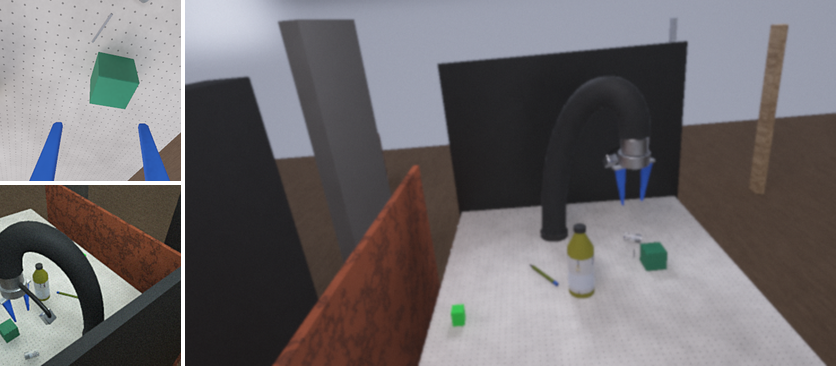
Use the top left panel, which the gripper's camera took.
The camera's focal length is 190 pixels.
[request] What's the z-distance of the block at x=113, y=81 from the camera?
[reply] Seen from the camera, the block at x=113, y=81 lies at a depth of 24.2 centimetres.
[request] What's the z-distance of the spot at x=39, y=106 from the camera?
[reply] Seen from the camera, the spot at x=39, y=106 lies at a depth of 36.7 centimetres.
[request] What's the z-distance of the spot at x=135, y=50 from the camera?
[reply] Seen from the camera, the spot at x=135, y=50 lies at a depth of 27.2 centimetres.
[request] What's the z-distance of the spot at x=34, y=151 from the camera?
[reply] Seen from the camera, the spot at x=34, y=151 lies at a depth of 49.6 centimetres.
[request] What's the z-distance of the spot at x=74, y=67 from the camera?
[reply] Seen from the camera, the spot at x=74, y=67 lies at a depth of 29.8 centimetres.
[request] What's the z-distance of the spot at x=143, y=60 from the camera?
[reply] Seen from the camera, the spot at x=143, y=60 lies at a depth of 28.4 centimetres.
